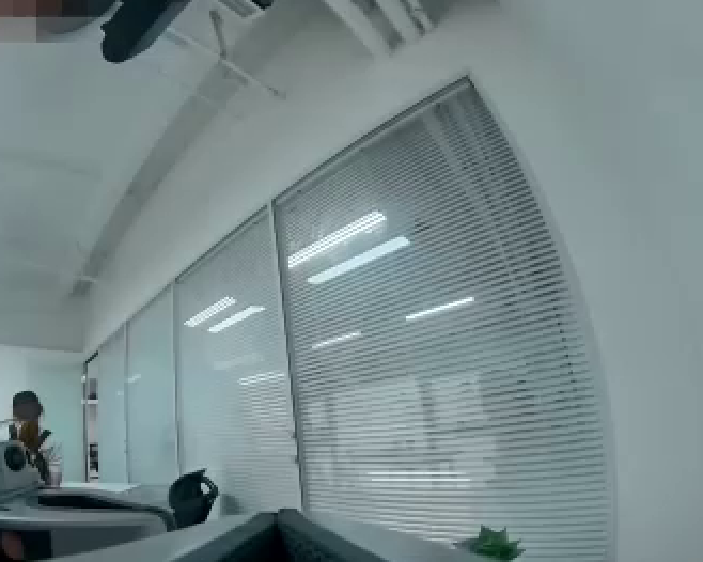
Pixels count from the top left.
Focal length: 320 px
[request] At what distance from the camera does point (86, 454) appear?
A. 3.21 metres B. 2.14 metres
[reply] A.
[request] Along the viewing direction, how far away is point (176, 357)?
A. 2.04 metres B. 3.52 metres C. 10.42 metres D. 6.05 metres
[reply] A.
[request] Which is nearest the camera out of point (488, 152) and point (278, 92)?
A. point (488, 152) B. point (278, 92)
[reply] A.
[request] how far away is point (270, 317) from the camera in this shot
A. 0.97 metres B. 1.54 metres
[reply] B.
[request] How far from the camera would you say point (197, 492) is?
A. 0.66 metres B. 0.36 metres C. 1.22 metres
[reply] C.
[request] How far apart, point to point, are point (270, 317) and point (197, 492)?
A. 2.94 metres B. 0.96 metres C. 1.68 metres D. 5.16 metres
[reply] B.
